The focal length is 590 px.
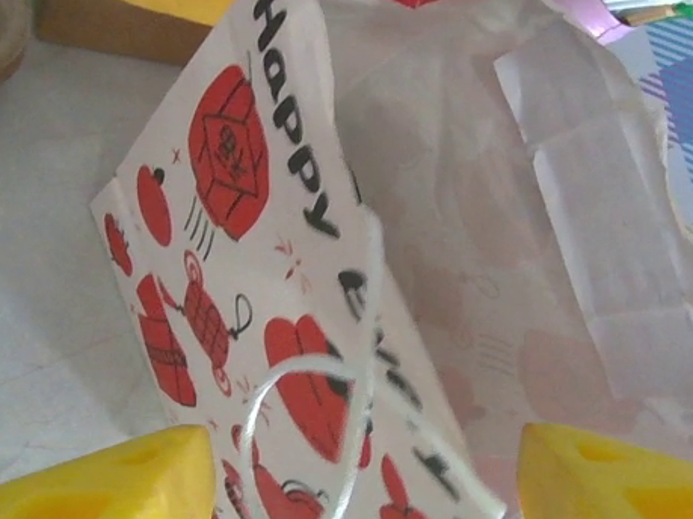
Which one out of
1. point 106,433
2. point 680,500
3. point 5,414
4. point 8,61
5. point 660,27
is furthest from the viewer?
point 660,27

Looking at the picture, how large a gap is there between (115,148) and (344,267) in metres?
0.272

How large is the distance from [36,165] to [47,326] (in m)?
0.091

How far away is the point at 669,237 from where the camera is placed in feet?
0.723

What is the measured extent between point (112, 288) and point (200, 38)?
16.1cm

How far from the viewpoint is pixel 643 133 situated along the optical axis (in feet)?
0.705

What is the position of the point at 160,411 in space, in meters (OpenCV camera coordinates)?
(-0.108, 0.088, 0.349)

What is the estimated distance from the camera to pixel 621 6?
0.427m

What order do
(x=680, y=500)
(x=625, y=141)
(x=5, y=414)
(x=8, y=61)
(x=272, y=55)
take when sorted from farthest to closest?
(x=5, y=414) → (x=8, y=61) → (x=625, y=141) → (x=272, y=55) → (x=680, y=500)

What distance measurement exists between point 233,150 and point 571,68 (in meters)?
0.135

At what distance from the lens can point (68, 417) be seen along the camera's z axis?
0.322 m

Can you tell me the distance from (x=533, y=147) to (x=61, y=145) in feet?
0.869

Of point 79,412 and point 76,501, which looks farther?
point 79,412

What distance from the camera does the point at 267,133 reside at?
0.516 ft

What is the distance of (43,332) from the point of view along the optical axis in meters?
0.323

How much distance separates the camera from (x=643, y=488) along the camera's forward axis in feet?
0.230

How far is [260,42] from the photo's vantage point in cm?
15.1

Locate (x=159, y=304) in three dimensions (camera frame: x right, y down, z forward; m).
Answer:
(-0.088, 0.021, 0.282)

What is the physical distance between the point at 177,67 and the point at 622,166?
0.968 feet

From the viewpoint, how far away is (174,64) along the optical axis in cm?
39.3

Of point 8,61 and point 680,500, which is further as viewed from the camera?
point 8,61

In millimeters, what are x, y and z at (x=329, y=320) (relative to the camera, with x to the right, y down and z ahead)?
(-4, 15, 152)
